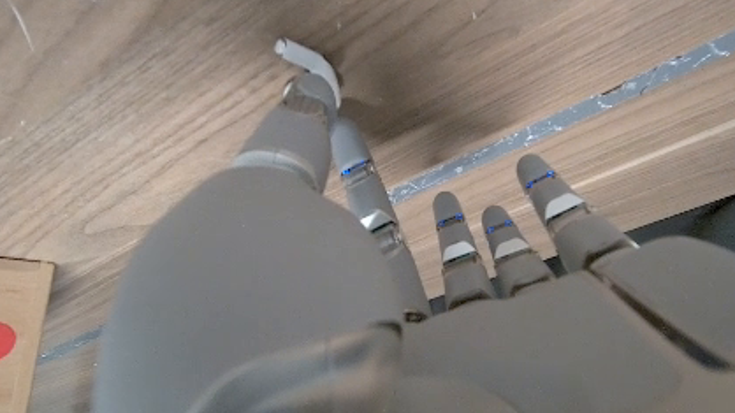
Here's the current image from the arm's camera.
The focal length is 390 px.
Input: Depth check: which is nearer the camera, the tiny white glossy AirPod near x=306, y=57 or pixel x=174, y=152?
Output: tiny white glossy AirPod near x=306, y=57
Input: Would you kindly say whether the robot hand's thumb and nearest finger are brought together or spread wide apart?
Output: Brought together
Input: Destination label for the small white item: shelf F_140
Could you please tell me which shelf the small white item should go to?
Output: The small white item should go to shelf F_140.
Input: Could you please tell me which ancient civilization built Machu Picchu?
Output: The Inca
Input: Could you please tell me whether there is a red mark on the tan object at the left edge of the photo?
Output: Yes, there is.
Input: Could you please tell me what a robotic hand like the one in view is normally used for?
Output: Gripping and handling objects
